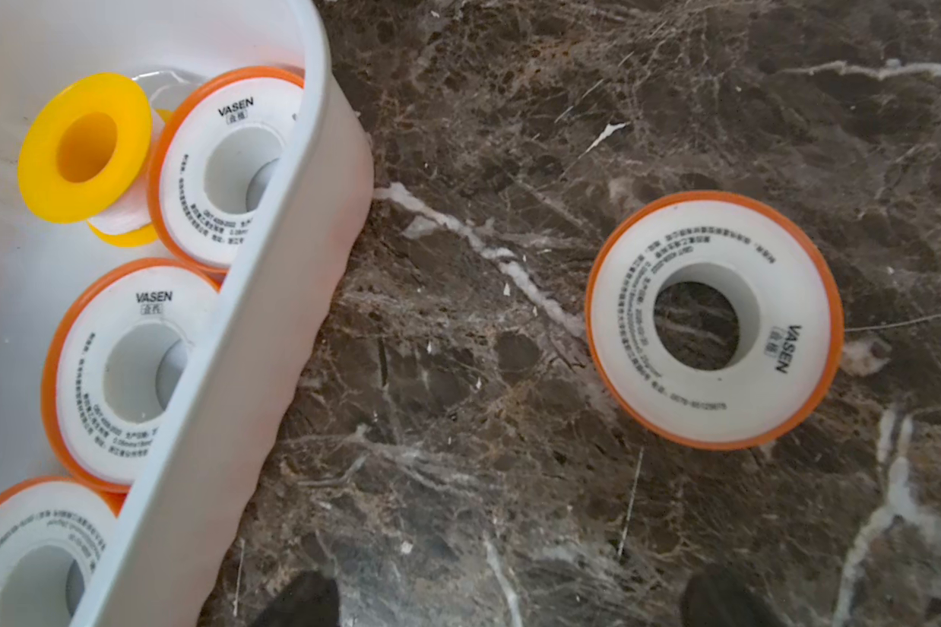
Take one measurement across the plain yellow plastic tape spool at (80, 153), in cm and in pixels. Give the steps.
Actual size: about 5.8 cm
Edge pixels: (31, 211), (139, 87)
Apparent size = sqrt((139 - 31)^2 + (211 - 87)^2) = 164 px
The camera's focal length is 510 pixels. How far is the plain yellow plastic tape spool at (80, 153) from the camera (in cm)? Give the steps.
Depth = focal length * actual size / apparent size = 510 * 5.8 / 164 = 18.0 cm
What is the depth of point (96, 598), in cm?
11.4
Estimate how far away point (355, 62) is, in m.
0.21
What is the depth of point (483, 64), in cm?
20.6
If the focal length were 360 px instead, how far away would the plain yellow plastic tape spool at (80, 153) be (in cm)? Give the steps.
Depth = focal length * actual size / apparent size = 360 * 5.8 / 164 = 12.7 cm
